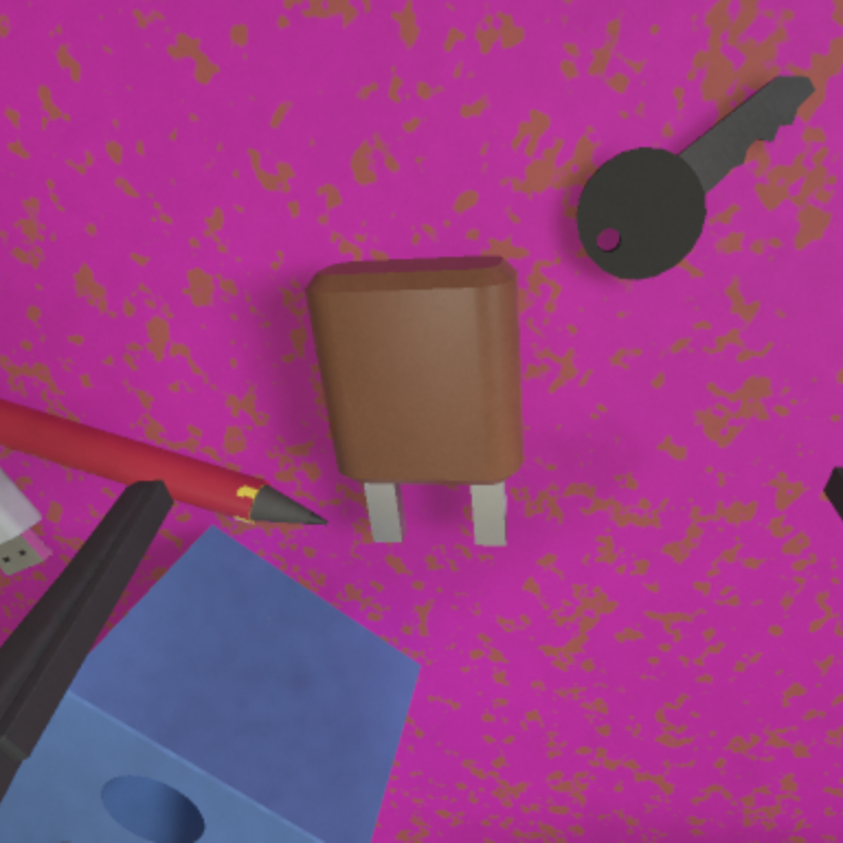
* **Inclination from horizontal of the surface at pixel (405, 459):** 0°
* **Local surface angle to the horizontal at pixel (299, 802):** 90°
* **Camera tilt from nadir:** 28°
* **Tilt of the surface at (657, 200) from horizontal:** 0°
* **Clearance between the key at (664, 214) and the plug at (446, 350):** 1.2 cm
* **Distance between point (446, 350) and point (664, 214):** 4.3 cm
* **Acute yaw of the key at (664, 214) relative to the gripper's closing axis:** 47°
